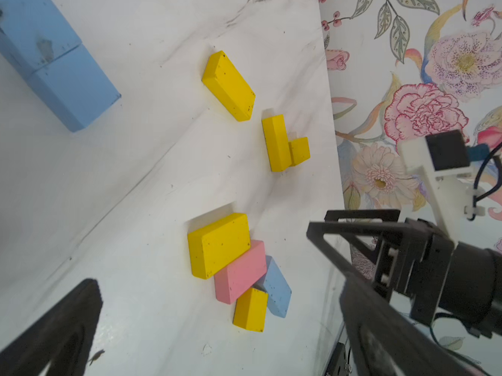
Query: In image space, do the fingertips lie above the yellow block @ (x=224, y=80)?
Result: No
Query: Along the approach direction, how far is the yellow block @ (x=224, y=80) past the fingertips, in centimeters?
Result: 16.0 cm
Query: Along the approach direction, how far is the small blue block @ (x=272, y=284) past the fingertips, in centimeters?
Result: 10.6 cm
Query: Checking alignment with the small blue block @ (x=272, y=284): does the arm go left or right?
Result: Right
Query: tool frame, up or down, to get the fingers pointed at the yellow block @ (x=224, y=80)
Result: Up
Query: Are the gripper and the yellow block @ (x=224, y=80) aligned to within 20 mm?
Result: No
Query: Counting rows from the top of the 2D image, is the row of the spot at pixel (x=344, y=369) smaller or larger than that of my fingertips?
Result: Larger
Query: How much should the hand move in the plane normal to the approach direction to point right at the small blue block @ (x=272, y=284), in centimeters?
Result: Right by 4.9 cm, down by 13.6 cm
